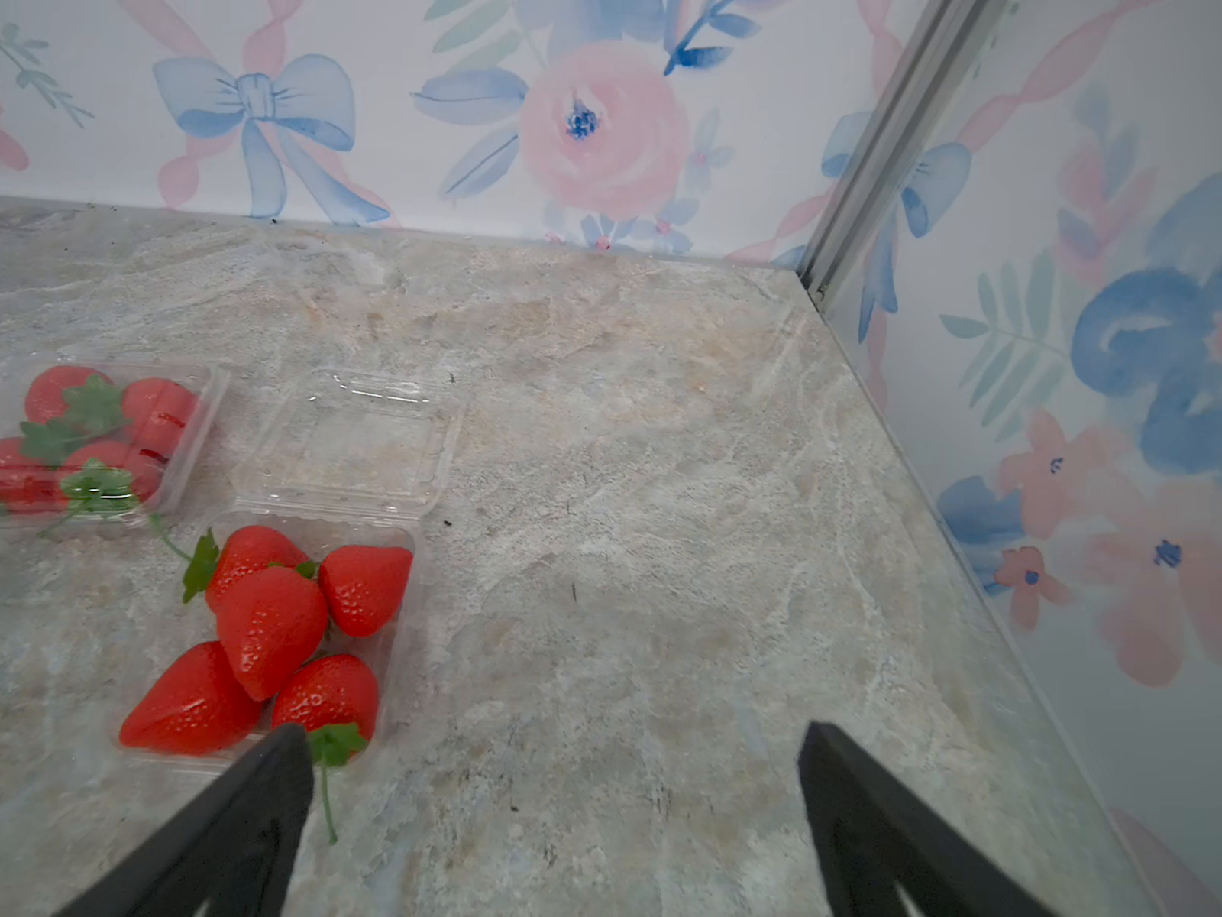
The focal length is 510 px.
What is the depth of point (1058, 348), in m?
0.318
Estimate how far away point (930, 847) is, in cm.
6.4
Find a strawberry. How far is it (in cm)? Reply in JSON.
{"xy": [197, 714], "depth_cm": 18.6}
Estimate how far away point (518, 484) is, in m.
0.308
